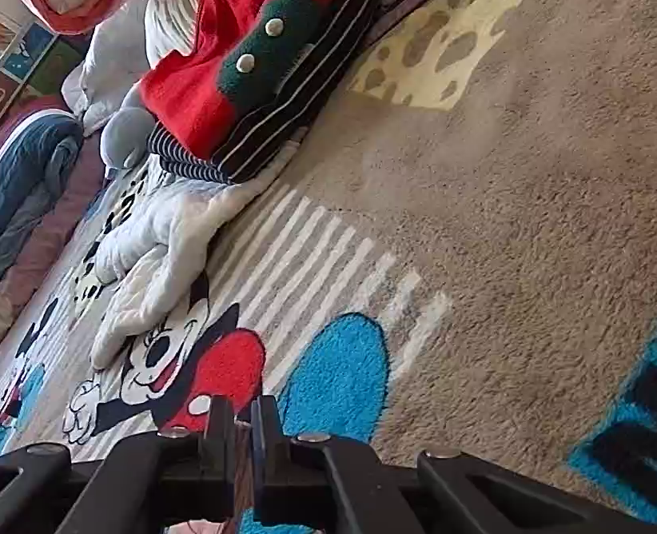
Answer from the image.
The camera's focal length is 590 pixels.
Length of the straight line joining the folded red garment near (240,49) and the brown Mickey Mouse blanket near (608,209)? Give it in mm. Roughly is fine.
310 mm.
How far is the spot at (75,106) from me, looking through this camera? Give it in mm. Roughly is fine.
1346 mm.
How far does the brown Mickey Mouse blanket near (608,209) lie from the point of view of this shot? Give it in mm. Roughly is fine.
182 mm.
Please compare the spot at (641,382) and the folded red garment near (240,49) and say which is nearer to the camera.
The spot at (641,382).
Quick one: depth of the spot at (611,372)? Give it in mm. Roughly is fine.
152 mm.
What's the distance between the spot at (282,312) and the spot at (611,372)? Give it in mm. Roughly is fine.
193 mm.
